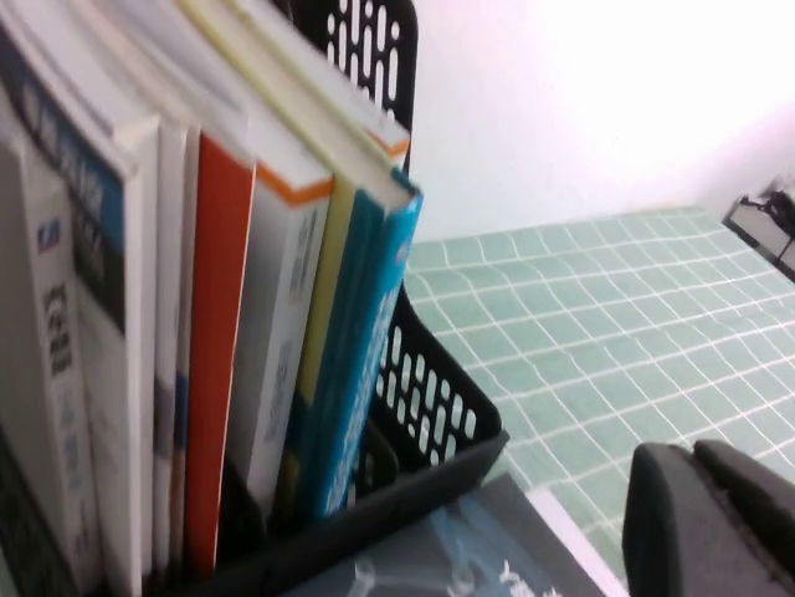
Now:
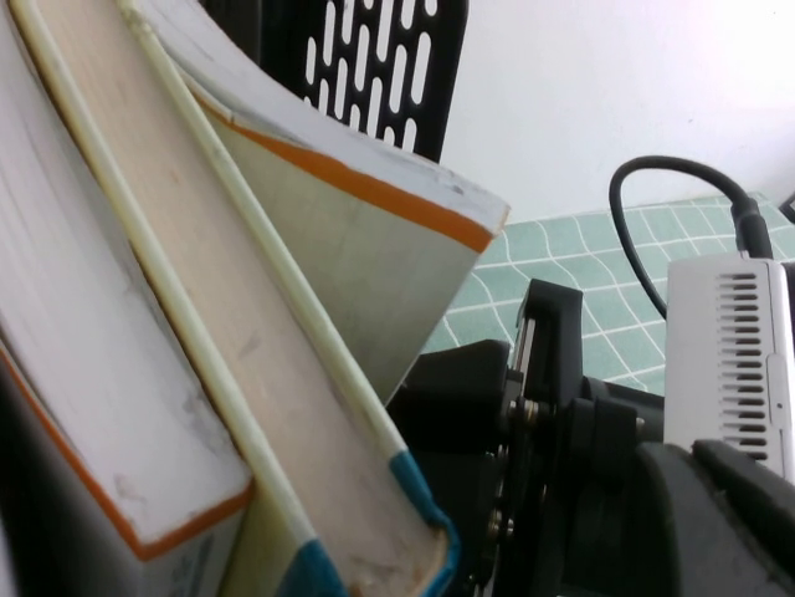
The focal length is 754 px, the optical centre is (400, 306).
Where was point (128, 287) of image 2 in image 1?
[265, 105]
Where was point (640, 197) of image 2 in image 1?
[591, 210]
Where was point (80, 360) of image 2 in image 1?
[251, 126]
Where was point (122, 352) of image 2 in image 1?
[267, 127]
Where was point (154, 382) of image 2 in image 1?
[283, 139]
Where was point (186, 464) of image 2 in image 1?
[303, 167]
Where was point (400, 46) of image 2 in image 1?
[385, 53]
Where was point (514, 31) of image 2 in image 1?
[468, 65]
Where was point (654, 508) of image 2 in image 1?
on the gripper
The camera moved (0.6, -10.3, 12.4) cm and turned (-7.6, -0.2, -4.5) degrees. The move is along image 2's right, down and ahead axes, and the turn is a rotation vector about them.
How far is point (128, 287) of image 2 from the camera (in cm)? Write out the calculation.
Match in image 1: (265, 105)
Lens distortion: small
Corrected for the turn = (265, 105) rotated by (7.6, 0.2, 4.5) degrees = (282, -17)
Shift in y = -17 - 287 = -304 px
Pixels from centre = -17 - 306 = -323 px
Depth = (focal length * move down - pixels from centre * move ahead) / shift = (754 * (-10.3) - (-323) * 12.4) / (-304) = (-7766.2 - (-4005.2)) / (-304) = -3761 / (-304) = 12.4 cm
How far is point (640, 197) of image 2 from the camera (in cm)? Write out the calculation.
Match in image 1: (591, 210)
Lens distortion: small
Corrected for the turn = (591, 210) rotated by (7.6, 0.2, 4.5) degrees = (610, 122)
Shift in y = 122 - 197 = -75 px
Pixels from centre = 122 - 306 = -184 px
Depth = (focal length * move down - pixels from centre * move ahead) / shift = (754 * (-10.3) - (-184) * 12.4) / (-75) = (-7766.2 - (-2281.6)) / (-75) = -5484.6 / (-75) = 73.1 cm
